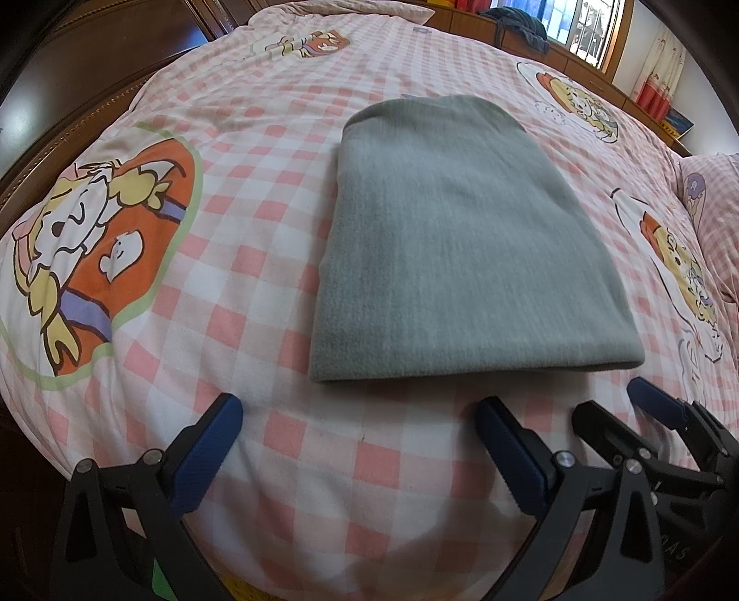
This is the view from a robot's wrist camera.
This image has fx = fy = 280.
<question>Find the real distance, not the image one, between the spot at pixel (167, 146) and the spot at pixel (268, 549).</question>
<answer>29.4cm.</answer>
<question>distance from camera to the spot at pixel (552, 164)?</question>
<answer>14.9cm.</answer>
<question>The spot at pixel (224, 419) — depth?</question>
<answer>8.5cm.</answer>
<question>Can you tell how far the spot at pixel (462, 532) is from the camera?</question>
<answer>7.9cm.</answer>
<question>From this vantage point, how far off is the spot at pixel (167, 146)?</question>
<answer>17.7cm.</answer>
<question>what is distance of the spot at pixel (268, 549) to the camera</question>
<answer>7.3cm.</answer>
<question>How far back from the lens is the spot at pixel (292, 401)?</question>
<answer>9.9cm.</answer>
<question>What's the camera depth reading for the spot at pixel (444, 318)?</question>
<answer>8.9cm.</answer>
